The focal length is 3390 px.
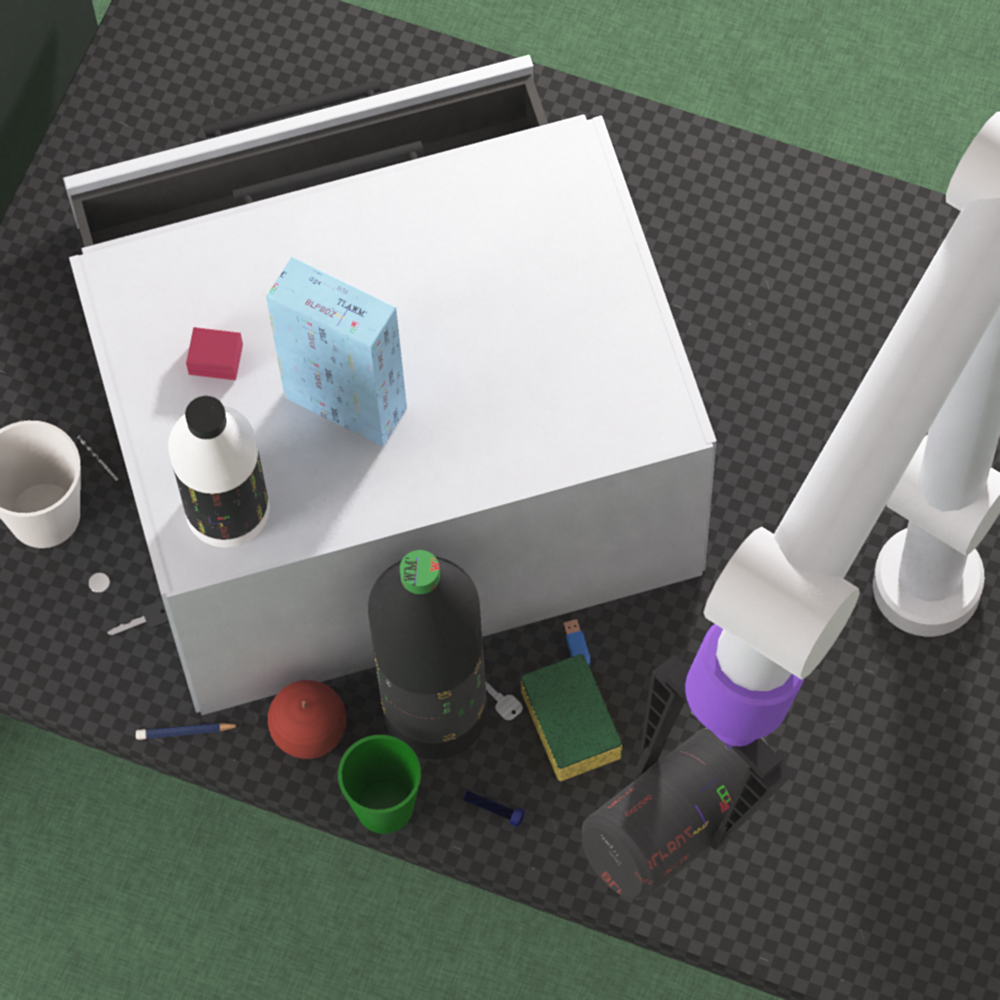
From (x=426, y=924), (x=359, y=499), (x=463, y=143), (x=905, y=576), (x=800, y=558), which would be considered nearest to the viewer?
(x=800, y=558)

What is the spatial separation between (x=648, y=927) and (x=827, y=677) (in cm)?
26.8

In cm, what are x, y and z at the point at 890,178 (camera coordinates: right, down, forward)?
(35.3, -29.1, 306.7)

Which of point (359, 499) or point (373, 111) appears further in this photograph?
point (373, 111)

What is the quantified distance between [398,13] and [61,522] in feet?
4.302

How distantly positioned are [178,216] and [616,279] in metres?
0.506

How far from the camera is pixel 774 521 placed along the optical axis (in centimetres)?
293.2

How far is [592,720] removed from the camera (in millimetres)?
2822

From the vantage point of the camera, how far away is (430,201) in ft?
9.080

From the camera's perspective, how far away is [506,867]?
2.811 m

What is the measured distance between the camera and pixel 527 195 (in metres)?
2.768

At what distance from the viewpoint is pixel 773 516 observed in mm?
2934

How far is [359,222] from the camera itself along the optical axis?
108.71 inches

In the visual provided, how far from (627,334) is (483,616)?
0.294m

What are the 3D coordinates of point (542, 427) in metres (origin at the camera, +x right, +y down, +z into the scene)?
(0.034, -0.057, 2.683)

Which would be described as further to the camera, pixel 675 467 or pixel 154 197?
pixel 154 197

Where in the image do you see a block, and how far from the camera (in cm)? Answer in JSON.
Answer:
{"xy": [214, 353], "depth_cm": 268.9}

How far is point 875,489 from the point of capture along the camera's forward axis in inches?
86.99

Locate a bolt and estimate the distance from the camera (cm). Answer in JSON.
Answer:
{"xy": [495, 808], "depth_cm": 282.1}
